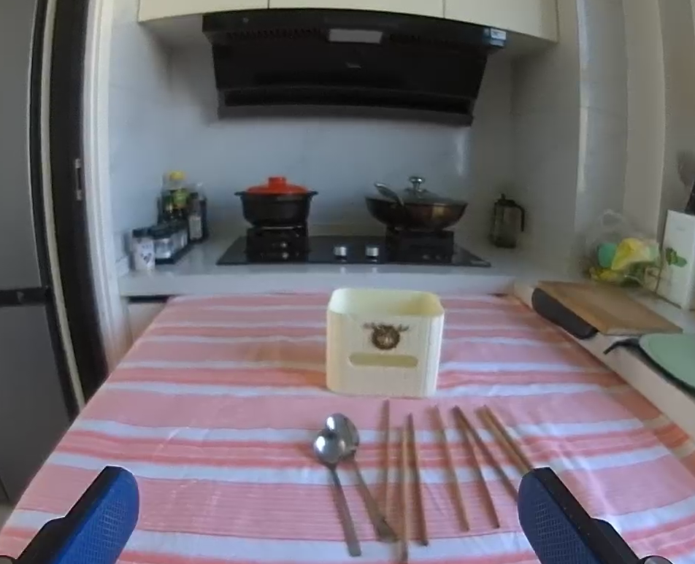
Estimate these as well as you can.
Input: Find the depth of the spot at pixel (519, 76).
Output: Approximately 146.9 centimeters
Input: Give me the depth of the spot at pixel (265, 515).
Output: Approximately 38.6 centimeters
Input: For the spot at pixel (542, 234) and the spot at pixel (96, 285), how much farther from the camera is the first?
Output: Approximately 42.7 centimeters
